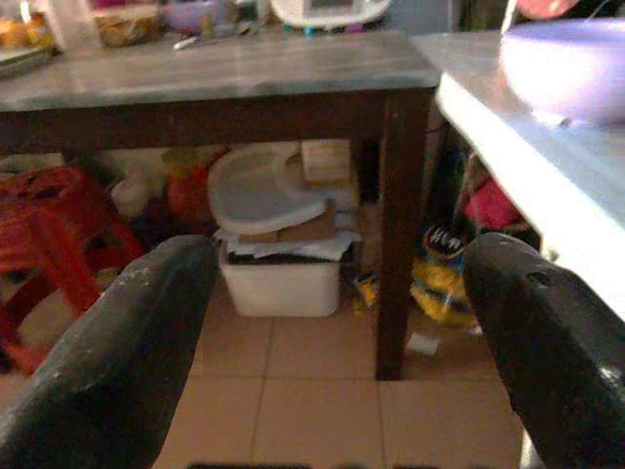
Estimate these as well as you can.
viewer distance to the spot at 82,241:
0.841 metres
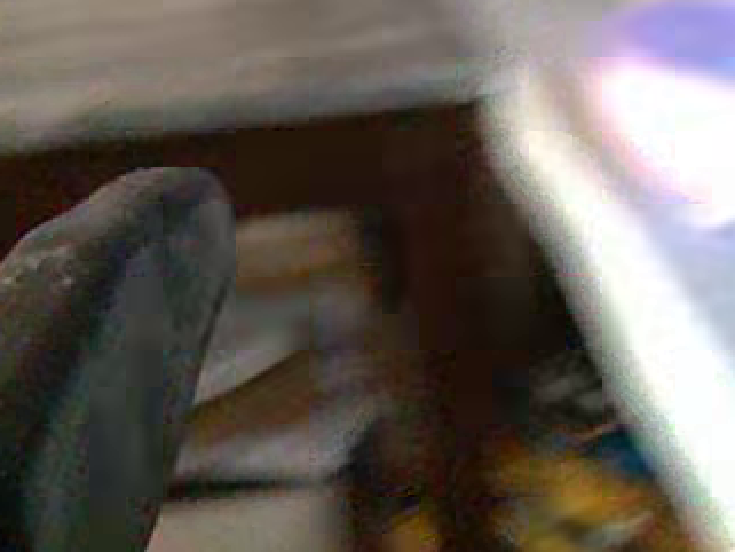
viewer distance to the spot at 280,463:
0.908 metres
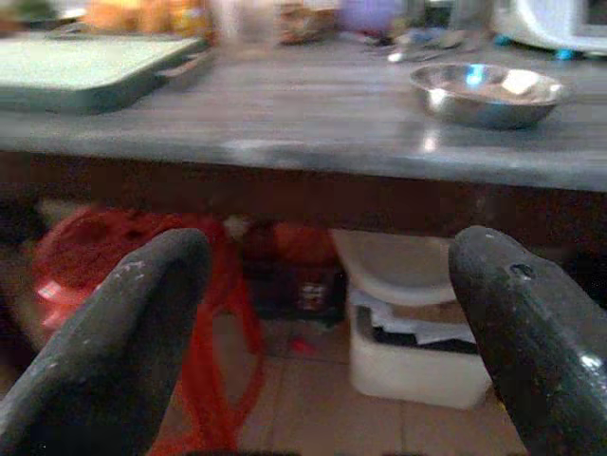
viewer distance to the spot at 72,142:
0.316 metres
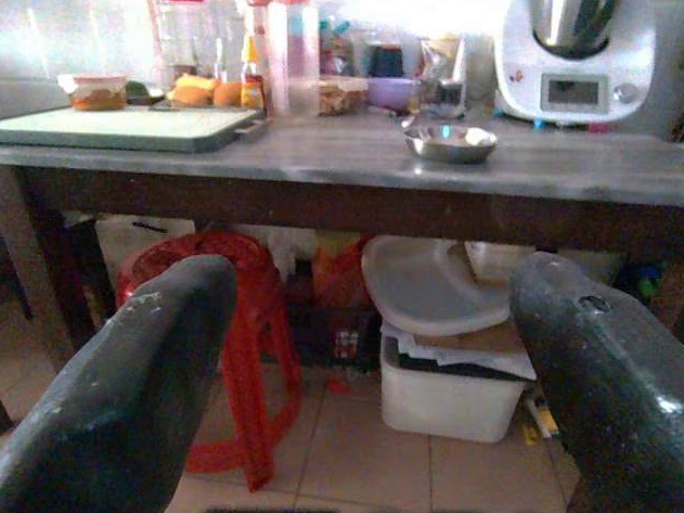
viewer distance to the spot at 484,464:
0.952 metres
